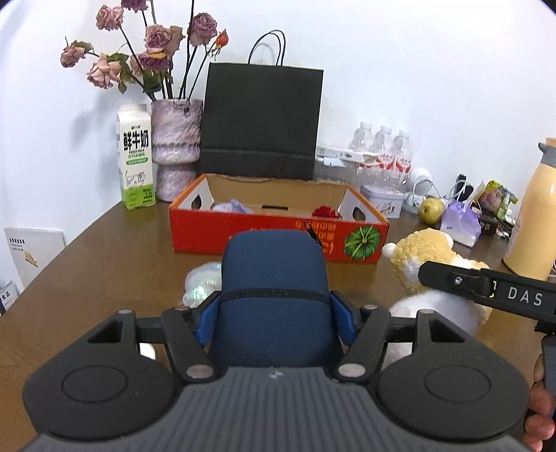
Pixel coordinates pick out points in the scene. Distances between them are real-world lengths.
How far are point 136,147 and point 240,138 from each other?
23.4 cm

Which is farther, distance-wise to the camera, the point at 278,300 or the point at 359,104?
the point at 359,104

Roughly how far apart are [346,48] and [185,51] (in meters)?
0.432

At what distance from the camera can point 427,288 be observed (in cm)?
16.4

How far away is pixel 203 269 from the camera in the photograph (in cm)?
25.2

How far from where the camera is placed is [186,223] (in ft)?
1.174

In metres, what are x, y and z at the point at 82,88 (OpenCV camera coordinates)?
(-0.586, -0.431, 0.525)

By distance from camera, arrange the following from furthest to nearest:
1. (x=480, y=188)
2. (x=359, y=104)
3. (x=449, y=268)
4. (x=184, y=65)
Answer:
(x=359, y=104)
(x=184, y=65)
(x=480, y=188)
(x=449, y=268)

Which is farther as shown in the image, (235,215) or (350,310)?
(235,215)

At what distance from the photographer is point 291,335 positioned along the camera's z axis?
11.5cm

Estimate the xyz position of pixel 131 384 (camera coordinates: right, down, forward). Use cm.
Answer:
(-3.5, 3.7, 4.8)

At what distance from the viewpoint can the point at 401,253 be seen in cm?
20.0

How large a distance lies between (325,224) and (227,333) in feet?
0.893

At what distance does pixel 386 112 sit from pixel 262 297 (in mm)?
710

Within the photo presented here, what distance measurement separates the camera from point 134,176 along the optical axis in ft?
1.660

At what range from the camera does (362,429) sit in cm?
3.9

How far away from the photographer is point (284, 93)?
19.93 inches

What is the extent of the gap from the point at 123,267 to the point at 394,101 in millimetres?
768

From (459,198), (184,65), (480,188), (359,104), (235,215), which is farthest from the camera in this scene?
(459,198)

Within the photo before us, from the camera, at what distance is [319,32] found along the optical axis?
0.537 metres

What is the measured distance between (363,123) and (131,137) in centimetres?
57.2

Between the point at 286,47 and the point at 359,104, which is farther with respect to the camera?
the point at 359,104

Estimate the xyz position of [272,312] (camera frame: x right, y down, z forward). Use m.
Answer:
(-0.002, 0.040, 0.123)
